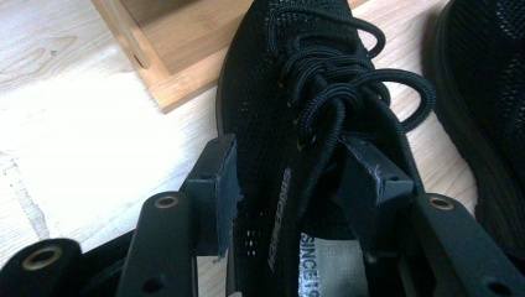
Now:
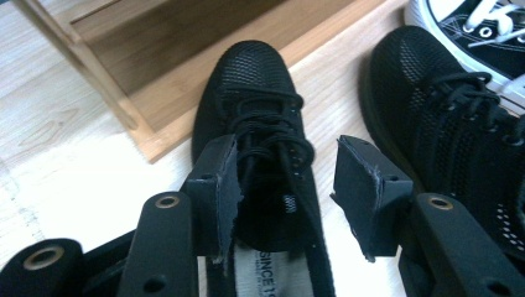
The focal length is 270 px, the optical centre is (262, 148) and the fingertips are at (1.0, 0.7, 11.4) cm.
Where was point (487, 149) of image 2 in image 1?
out of view
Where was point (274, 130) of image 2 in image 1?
[350, 74]
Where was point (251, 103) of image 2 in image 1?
[313, 39]
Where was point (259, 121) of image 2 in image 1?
[327, 61]
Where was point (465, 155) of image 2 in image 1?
out of view
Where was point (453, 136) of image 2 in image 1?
out of view
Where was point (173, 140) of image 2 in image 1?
[195, 86]
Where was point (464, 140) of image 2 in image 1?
out of view
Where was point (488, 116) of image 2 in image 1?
out of view
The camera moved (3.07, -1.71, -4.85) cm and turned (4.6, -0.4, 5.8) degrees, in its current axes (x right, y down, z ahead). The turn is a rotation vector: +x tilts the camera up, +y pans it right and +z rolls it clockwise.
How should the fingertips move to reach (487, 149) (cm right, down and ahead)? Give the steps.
Same point in image 1: out of view, so can't triangulate
Estimated depth ≈ 16.8 cm
Right of the camera ≈ 14.2 cm
Down from the camera ≈ 0.0 cm
From the fingertips = (right, down, depth) - fingertips = (14.2, 0.0, 16.8) - (1.0, 0.7, 11.4) = (13.2, -0.7, 5.4) cm
Between the fingers? no
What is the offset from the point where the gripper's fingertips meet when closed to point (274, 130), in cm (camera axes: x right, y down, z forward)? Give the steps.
Same point in image 1: (350, 74)
Lens distortion: small
With the camera's turn undone = (350, 74) rotated by (-4.6, 0.4, -5.8) degrees = (344, 88)
Disparity in x = 344 - 274 = 70 px
Pixels from centre = 344 - 262 = 82 px
Depth = (focal length * move right - pixels from centre * move ahead) / disparity = (270 * 3.07 - 82 * (-4.85)) / 70 = (828.9 - (-397.7)) / 70 = 1226.6 / 70 = 17.5 cm
Right of the camera = (x - centre x) * depth / focal length = (274 - 262) * 17.5 / 270 = 0.8 cm
Down from the camera = (y - centre y) * depth / focal length = (130 - 148) * 17.5 / 270 = -1.2 cm
From the fingertips = (right, down, depth) - fingertips = (0.8, -1.2, 17.5) - (1.0, 0.7, 11.4) = (-0.2, -1.9, 6.1) cm
Between the fingers? no
